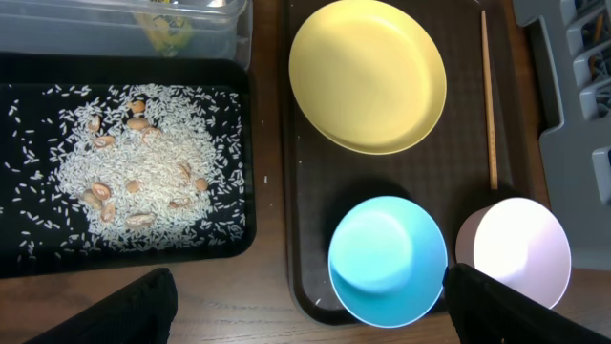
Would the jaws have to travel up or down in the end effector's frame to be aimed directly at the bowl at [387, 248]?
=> Down
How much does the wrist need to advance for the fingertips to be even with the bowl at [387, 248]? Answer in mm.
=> 188 millimetres
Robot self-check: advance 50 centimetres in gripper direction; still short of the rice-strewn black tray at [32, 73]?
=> No
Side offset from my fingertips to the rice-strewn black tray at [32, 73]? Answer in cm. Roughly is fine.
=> 25 centimetres left
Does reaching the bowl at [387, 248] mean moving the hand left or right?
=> Right
